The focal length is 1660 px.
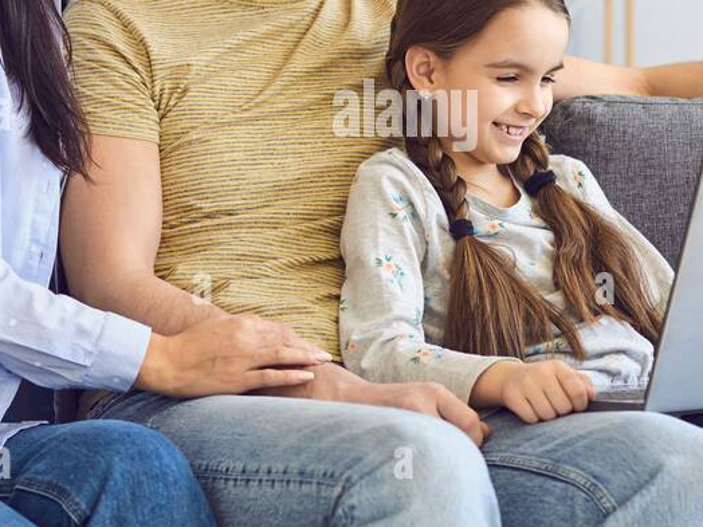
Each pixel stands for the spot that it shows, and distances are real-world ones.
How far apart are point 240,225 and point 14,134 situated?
27 centimetres

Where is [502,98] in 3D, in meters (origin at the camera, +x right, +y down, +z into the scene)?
(0.15, -0.17, 1.69)

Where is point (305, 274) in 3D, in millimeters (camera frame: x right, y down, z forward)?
(-47, 11, 1695)

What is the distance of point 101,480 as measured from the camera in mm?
1362

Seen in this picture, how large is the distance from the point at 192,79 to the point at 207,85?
0.05 feet

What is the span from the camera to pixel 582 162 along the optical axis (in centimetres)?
182

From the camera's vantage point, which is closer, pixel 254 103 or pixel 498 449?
pixel 498 449

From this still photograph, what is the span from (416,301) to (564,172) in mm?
269

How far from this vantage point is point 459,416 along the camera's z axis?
1465mm

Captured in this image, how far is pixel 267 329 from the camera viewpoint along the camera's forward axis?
152cm

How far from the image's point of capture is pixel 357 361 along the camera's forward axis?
1570 millimetres

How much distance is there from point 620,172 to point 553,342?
0.30 m

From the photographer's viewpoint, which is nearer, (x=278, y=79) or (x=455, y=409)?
(x=455, y=409)

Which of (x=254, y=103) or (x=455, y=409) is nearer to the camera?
(x=455, y=409)

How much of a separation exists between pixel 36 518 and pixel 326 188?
502 millimetres

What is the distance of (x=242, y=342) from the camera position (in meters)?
1.50

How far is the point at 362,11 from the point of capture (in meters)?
1.84

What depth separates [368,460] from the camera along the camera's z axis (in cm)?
134

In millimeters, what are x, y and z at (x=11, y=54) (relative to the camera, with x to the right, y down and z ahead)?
(-310, -191, 1515)

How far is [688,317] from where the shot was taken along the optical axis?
4.58 ft

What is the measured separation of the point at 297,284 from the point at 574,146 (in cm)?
38
